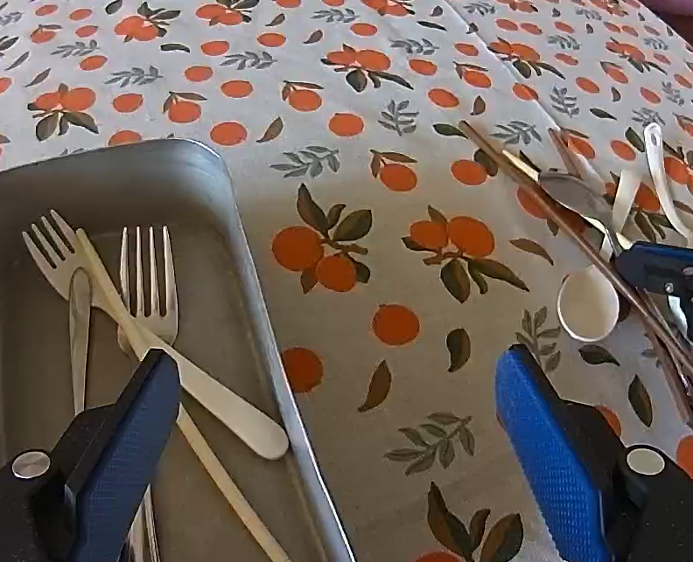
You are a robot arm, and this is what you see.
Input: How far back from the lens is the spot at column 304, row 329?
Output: The spot at column 304, row 329 sits about 233mm away.
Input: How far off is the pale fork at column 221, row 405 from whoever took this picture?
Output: Approximately 199mm.
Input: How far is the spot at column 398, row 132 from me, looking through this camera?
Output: The depth is 315mm.
